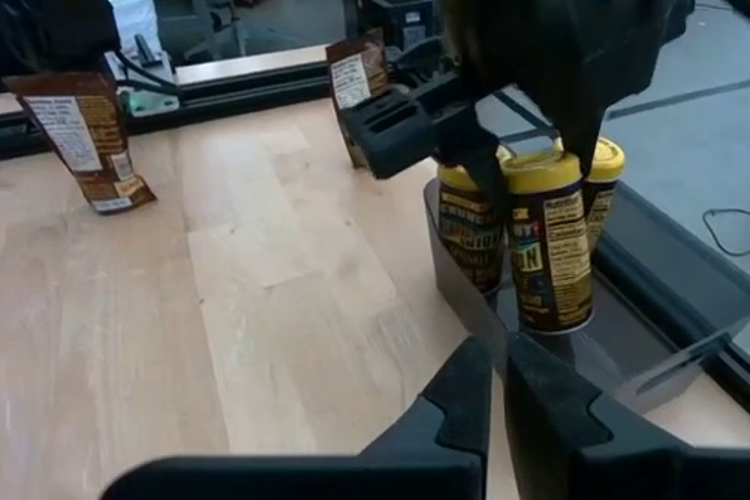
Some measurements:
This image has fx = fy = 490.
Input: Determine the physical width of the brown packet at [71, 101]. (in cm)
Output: 6.6
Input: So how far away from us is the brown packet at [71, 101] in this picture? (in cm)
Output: 38.4
